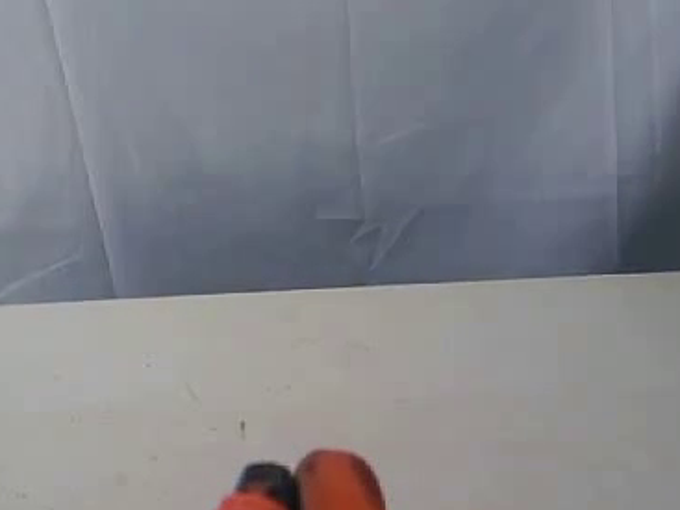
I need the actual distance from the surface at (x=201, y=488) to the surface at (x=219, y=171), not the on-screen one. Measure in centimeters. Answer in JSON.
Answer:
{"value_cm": 35.5}
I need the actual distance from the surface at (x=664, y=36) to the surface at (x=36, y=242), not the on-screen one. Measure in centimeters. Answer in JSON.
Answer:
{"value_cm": 57.5}
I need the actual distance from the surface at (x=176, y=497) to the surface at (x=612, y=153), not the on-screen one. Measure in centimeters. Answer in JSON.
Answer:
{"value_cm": 48.1}
